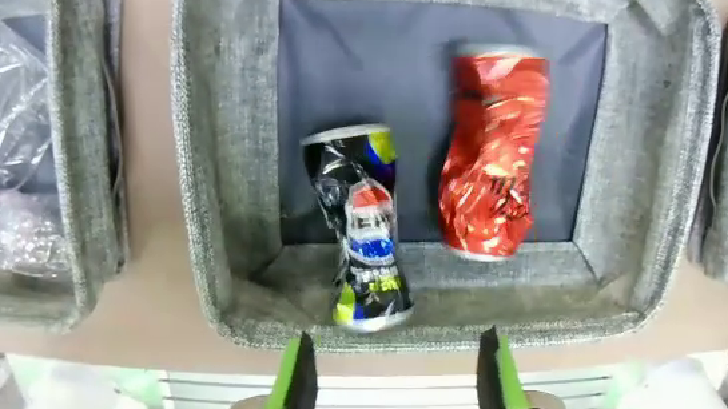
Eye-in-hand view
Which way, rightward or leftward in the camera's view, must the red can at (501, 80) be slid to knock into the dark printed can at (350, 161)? leftward
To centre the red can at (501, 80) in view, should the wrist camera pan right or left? right
